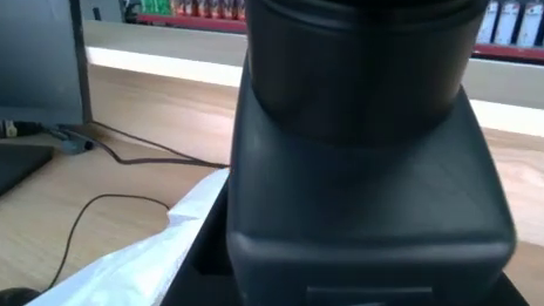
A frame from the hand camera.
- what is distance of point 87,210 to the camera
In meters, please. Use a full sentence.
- The distance between the lens and point 87,210 is 0.455 meters.
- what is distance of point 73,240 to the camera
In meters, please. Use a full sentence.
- The distance between the lens and point 73,240 is 0.405 meters.
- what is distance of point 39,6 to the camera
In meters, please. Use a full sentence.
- The distance between the lens and point 39,6 is 0.406 meters.
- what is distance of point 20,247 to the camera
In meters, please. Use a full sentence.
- The distance between the lens and point 20,247 is 0.397 meters.
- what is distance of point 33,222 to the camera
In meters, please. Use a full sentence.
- The distance between the lens and point 33,222 is 0.436 meters.
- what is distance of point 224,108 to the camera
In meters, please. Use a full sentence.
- The distance between the lens and point 224,108 is 0.437 meters.
